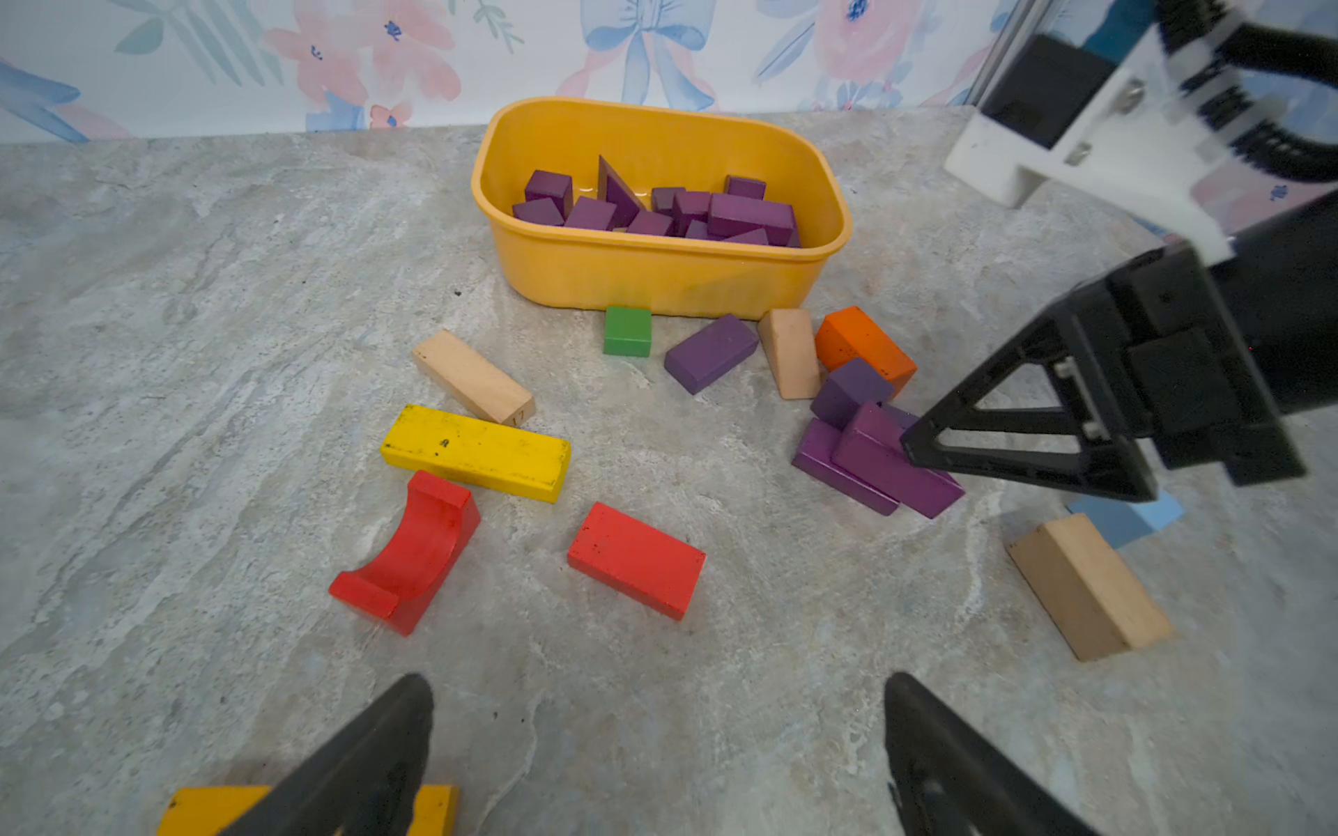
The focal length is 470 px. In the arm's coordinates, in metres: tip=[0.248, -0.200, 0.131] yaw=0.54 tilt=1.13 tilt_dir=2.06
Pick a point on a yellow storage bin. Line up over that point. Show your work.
Yellow storage bin: pixel (568, 268)
Spot straight below the gripper: (625, 749)
Offset right in the picture ≈ -0.047 m
Offset up in the picture ≈ 0.229 m
Picture right, in the arm's axes = (cos(yaw), sin(yaw)) = (cos(0.54), sin(0.54)) = (0.858, 0.514)
Picture up, in the arm's axes = (-sin(yaw), cos(yaw)) = (-0.514, 0.858)
Move = offset right * picture right + offset up * picture up = -0.047 * (0.858, 0.514) + 0.229 * (-0.514, 0.858) = (-0.158, 0.172) m
Target = tip + move = (0.248, -0.200) + (-0.158, 0.172) = (0.090, -0.028) m
Distance to move = sqrt((-0.158)^2 + 0.172^2) = 0.234 m
Lined up already (within 0.02 m)? 0.234 >= 0.02, so no
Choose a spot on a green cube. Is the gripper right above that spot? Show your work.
Green cube: pixel (624, 320)
Spot straight below the gripper: (625, 749)
Offset right in the picture ≈ -0.011 m
Offset up in the picture ≈ 0.219 m
Picture right, in the arm's axes = (cos(yaw), sin(yaw)) = (cos(0.54), sin(0.54)) = (0.858, 0.514)
Picture up, in the arm's axes = (-sin(yaw), cos(yaw)) = (-0.514, 0.858)
Move = offset right * picture right + offset up * picture up = -0.011 * (0.858, 0.514) + 0.219 * (-0.514, 0.858) = (-0.122, 0.182) m
Target = tip + move = (0.248, -0.200) + (-0.122, 0.182) = (0.126, -0.018) m
Distance to move = sqrt((-0.122)^2 + 0.182^2) = 0.219 m
Lined up (within 0.02 m)? 0.219 >= 0.02, so no
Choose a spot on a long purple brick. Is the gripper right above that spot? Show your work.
Long purple brick: pixel (871, 454)
Spot straight below the gripper: (625, 749)
Offset right in the picture ≈ 0.124 m
Offset up in the picture ≈ 0.123 m
Picture right, in the arm's axes = (cos(yaw), sin(yaw)) = (cos(0.54), sin(0.54)) = (0.858, 0.514)
Picture up, in the arm's axes = (-sin(yaw), cos(yaw)) = (-0.514, 0.858)
Move = offset right * picture right + offset up * picture up = 0.124 * (0.858, 0.514) + 0.123 * (-0.514, 0.858) = (0.043, 0.169) m
Target = tip + move = (0.248, -0.200) + (0.043, 0.169) = (0.291, -0.031) m
Distance to move = sqrt(0.043^2 + 0.169^2) = 0.174 m
Lined up (within 0.02 m)? 0.174 >= 0.02, so no
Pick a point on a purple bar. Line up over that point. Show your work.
Purple bar: pixel (699, 361)
Spot straight below the gripper: (625, 749)
Offset right in the picture ≈ 0.037 m
Offset up in the picture ≈ 0.190 m
Picture right, in the arm's axes = (cos(yaw), sin(yaw)) = (cos(0.54), sin(0.54)) = (0.858, 0.514)
Picture up, in the arm's axes = (-sin(yaw), cos(yaw)) = (-0.514, 0.858)
Move = offset right * picture right + offset up * picture up = 0.037 * (0.858, 0.514) + 0.190 * (-0.514, 0.858) = (-0.066, 0.182) m
Target = tip + move = (0.248, -0.200) + (-0.066, 0.182) = (0.182, -0.018) m
Distance to move = sqrt((-0.066)^2 + 0.182^2) = 0.194 m
Lined up already (within 0.02 m)? 0.194 >= 0.02, so no
